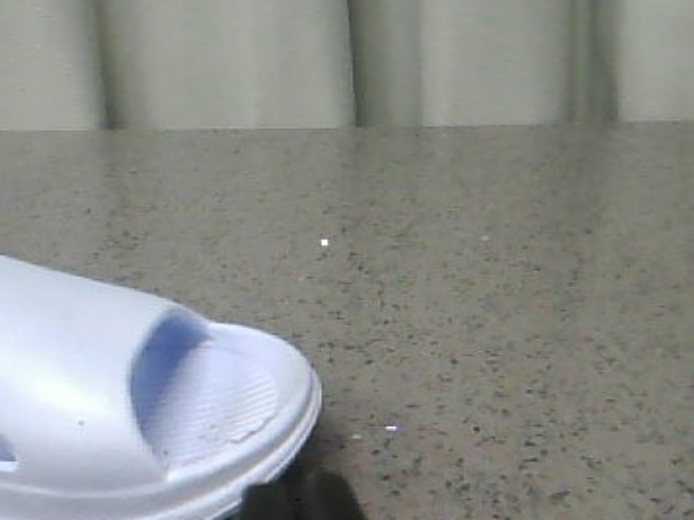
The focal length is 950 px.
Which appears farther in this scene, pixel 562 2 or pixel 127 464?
pixel 562 2

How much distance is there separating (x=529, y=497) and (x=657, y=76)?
0.41 m

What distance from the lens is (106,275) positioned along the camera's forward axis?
16.16 inches

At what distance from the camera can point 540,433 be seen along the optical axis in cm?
29.1

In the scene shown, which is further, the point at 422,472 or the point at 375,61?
the point at 375,61

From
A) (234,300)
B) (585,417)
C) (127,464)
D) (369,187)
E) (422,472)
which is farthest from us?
(369,187)

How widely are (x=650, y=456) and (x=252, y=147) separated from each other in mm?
364

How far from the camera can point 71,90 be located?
62.7cm

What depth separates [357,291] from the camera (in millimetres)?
390

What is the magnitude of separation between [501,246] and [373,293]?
0.08m

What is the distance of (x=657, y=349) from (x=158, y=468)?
189mm

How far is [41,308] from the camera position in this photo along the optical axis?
0.26m

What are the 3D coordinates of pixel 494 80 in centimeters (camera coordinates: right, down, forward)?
(9.2, -11.2, 61.0)

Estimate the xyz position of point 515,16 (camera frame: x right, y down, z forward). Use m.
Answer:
(0.102, -0.148, 0.595)

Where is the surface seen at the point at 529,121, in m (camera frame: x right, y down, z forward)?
(0.116, -0.088, 0.621)

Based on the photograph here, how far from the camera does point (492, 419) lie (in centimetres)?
29.8

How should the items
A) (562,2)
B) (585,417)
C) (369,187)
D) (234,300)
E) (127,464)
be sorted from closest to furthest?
(127,464) < (585,417) < (234,300) < (369,187) < (562,2)

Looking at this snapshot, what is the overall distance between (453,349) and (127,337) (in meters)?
0.13

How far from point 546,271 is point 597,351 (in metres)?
0.07

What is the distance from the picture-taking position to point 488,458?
27.8cm

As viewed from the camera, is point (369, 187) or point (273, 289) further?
point (369, 187)

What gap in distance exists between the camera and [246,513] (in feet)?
0.33

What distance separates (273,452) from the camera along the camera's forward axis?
239 mm
